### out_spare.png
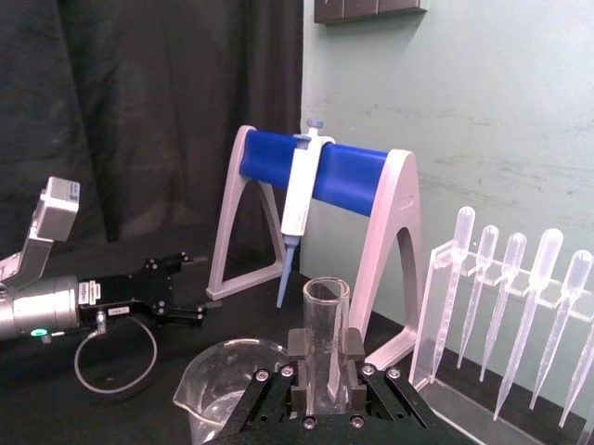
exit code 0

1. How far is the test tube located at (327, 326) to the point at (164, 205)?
About 32.1 inches.
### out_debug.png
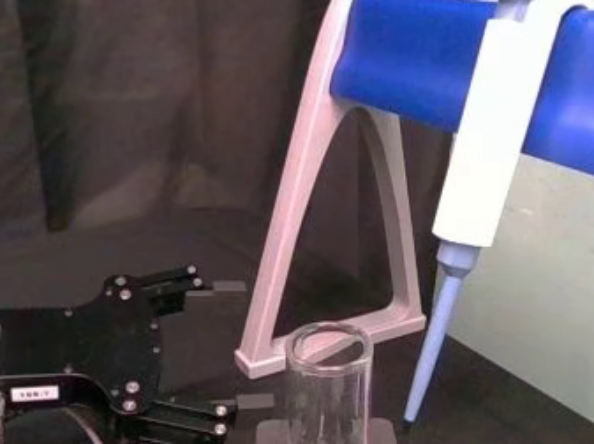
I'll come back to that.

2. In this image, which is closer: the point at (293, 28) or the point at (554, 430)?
The point at (554, 430).
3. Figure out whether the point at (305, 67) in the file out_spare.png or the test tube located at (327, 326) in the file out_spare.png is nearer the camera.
The test tube located at (327, 326) in the file out_spare.png.
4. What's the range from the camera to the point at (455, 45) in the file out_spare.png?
About 26.4 inches.
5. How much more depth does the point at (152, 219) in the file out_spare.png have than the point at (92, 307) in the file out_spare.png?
About 19.4 inches.
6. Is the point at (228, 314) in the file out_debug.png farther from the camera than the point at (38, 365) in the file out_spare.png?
Yes.
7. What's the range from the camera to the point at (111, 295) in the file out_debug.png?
About 14.1 inches.
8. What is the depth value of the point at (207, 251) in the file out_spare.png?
About 30.7 inches.
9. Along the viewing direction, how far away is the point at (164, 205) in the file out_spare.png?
About 34.6 inches.
